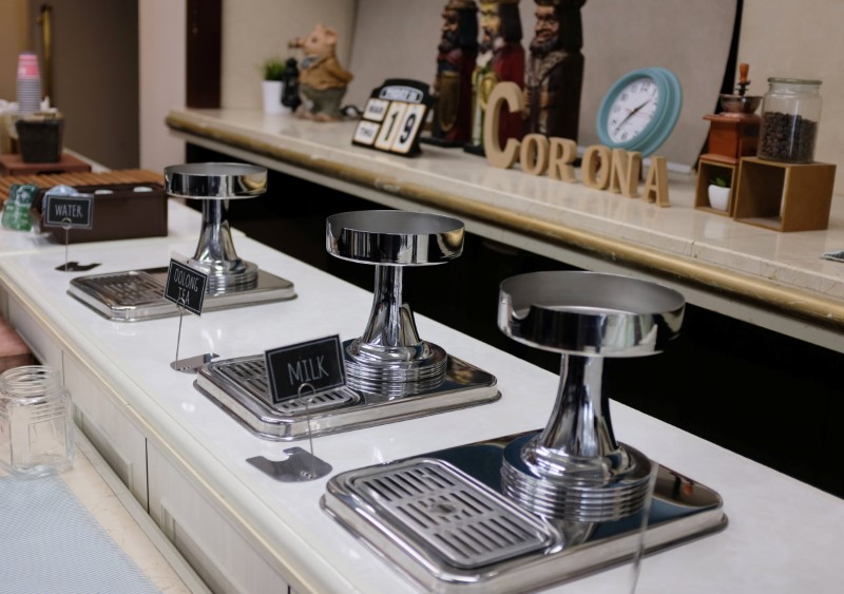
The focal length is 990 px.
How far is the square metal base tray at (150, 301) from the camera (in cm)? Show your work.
Edge pixels: (80, 301), (286, 280)
True span ≈ 35.2 cm
Apparent span = √((286 - 80)² + (301 - 280)²) = 207 px
Distance = focal length × true span / apparent span = 990 × 35.2 / 207 = 168.3 cm
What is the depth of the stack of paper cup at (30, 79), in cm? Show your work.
Edge pixels: (28, 52), (29, 113)
True span ≈ 19.1 cm
Apparent span = √((29 - 28)² + (113 - 52)²) = 61 px
Distance = focal length × true span / apparent span = 990 × 19.1 / 61 = 310.0 cm
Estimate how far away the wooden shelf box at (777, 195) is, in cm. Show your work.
Edge pixels: (735, 195), (832, 195)
True span ≈ 21.5 cm
Apparent span = 832 - 735 = 97 px
Distance = focal length × true span / apparent span = 990 × 21.5 / 97 = 219.4 cm
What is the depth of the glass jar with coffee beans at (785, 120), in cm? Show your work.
Edge pixels: (788, 77), (788, 163)
True span ≈ 18.7 cm
Apparent span = 163 - 77 = 86 px
Distance = focal length × true span / apparent span = 990 × 18.7 / 86 = 215.3 cm
